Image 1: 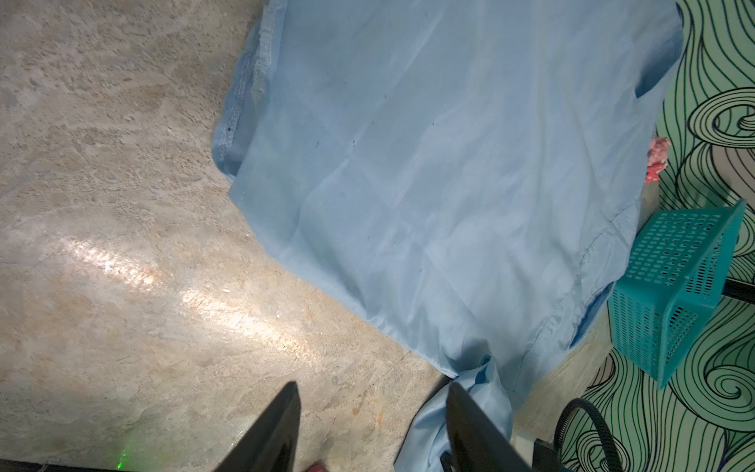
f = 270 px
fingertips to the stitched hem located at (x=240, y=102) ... left: 3.2 inches / up: 3.4 inches / forward: 4.9 inches
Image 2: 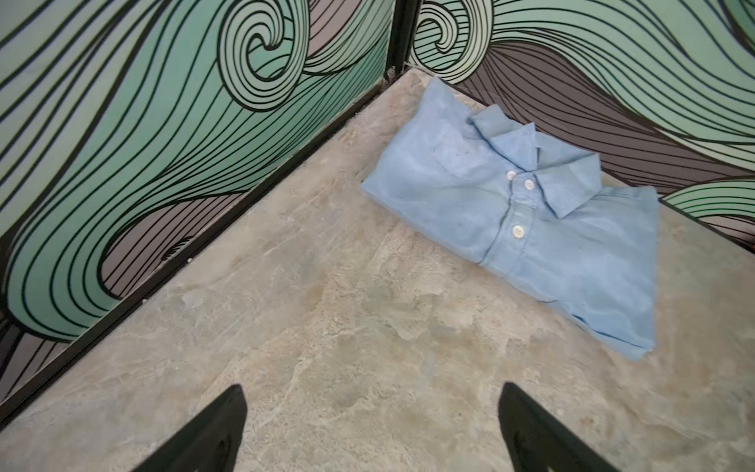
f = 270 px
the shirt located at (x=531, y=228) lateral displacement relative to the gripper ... right: 6.2 inches
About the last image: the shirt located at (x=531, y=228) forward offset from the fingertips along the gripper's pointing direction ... 6.7 inches
